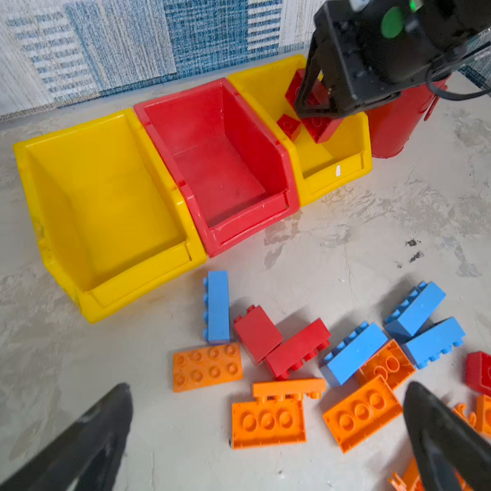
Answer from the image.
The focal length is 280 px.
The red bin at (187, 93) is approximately 0.119 m in width.
